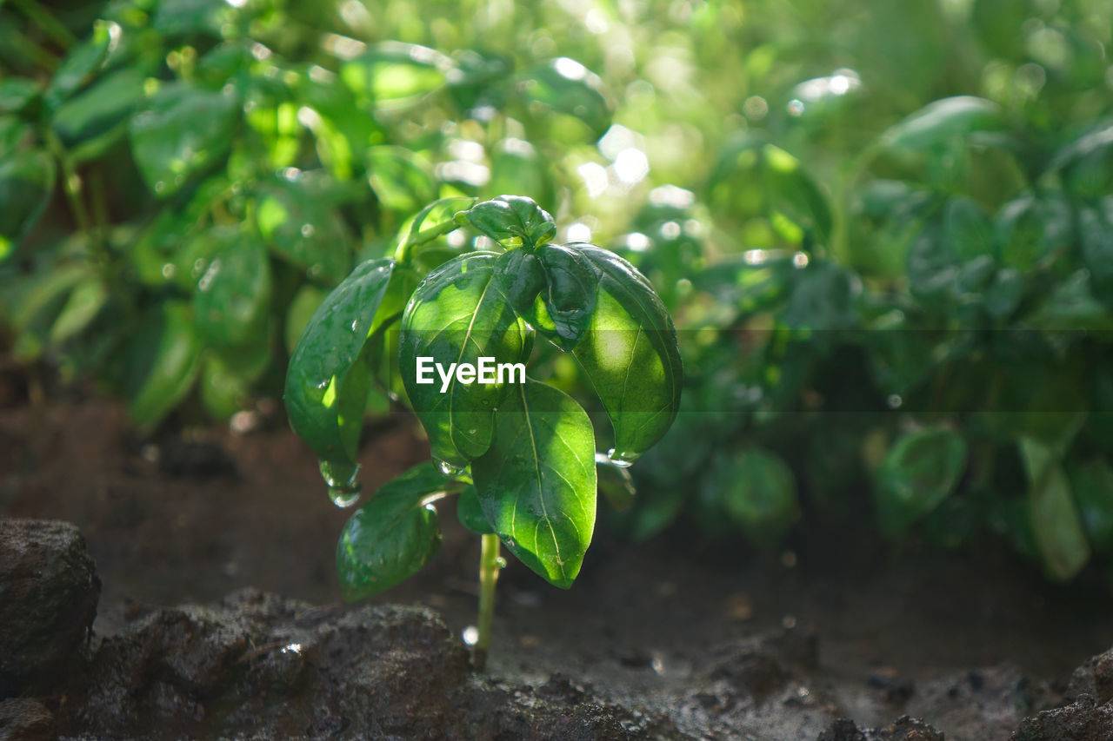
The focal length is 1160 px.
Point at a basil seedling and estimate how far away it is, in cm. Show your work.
Location: (482, 393)
Edges: (342, 586), (592, 246)
Size in pixels = √((592 - 342)² + (586 - 246)²) = 422 px
True size ≈ 10.5 cm
Distance = focal length · true size / size in pixels = 1160 · 10.5 / 422 = 28.9 cm
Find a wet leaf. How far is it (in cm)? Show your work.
Location: (630, 355)
Edges: (612, 253), (646, 448)
Size in pixels = √((646 - 612)² + (448 - 253)²) = 198 px
True size ≈ 4.8 cm
Distance = focal length · true size / size in pixels = 1160 · 4.8 / 198 = 28.1 cm
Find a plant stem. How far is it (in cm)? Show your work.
Location: (487, 594)
Edges: (481, 670), (491, 533)
Size in pixels = √((491 - 481)² + (670 - 533)²) = 137 px
True size ≈ 4.1 cm
Distance = focal length · true size / size in pixels = 1160 · 4.1 / 137 = 34.7 cm
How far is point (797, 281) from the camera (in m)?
0.43
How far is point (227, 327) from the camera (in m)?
0.40
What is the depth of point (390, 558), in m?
0.31
